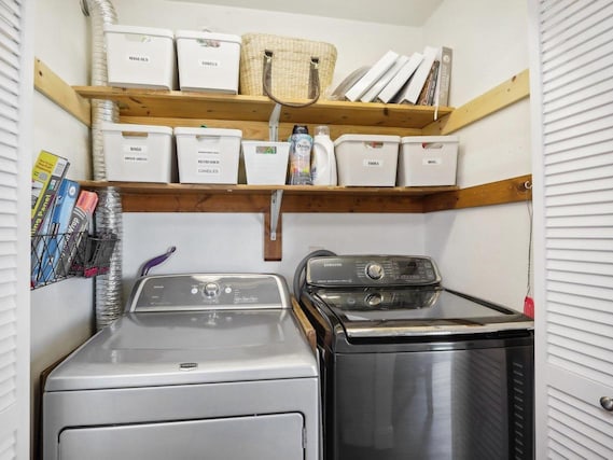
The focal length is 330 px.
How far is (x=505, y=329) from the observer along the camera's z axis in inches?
42.1

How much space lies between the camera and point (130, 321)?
1288mm

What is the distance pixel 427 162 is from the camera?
5.06ft

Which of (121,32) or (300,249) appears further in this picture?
(300,249)

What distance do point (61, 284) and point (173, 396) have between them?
0.70 metres

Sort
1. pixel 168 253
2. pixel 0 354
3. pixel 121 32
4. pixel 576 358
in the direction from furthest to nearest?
1. pixel 168 253
2. pixel 121 32
3. pixel 576 358
4. pixel 0 354

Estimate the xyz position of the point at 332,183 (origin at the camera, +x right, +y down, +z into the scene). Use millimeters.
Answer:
(119, -217, 1538)

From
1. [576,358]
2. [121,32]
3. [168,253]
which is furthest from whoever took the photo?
[168,253]

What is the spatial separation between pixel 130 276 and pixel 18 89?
114 cm

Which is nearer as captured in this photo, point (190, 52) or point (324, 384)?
point (324, 384)

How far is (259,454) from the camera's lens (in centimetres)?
87

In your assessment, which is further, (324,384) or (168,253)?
(168,253)

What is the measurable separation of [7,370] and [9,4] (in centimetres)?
77

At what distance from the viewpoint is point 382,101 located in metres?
1.59

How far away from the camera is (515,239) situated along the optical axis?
133 centimetres

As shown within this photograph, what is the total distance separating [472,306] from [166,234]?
1471mm

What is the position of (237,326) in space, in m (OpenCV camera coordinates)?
(-0.26, 0.36, 1.22)

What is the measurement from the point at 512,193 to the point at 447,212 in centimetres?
46

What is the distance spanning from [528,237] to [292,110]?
1.13m

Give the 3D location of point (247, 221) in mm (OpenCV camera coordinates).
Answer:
(-328, -47, 1787)

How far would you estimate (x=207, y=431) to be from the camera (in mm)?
847

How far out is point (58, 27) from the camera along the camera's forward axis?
3.98ft

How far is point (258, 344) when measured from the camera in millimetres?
1026
